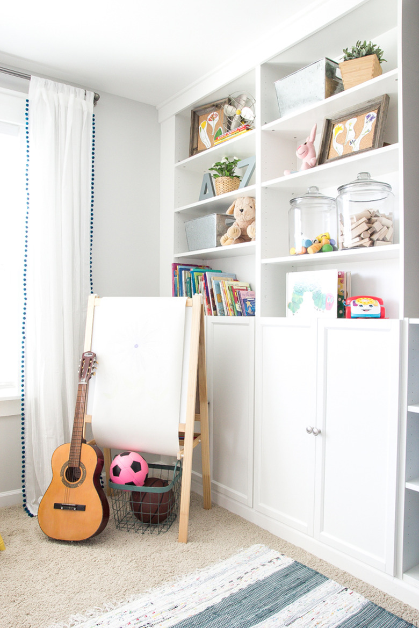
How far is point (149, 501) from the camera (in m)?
2.301
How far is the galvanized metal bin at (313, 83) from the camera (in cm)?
216.8
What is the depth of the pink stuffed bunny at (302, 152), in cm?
219.9
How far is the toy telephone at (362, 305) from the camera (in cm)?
187.0
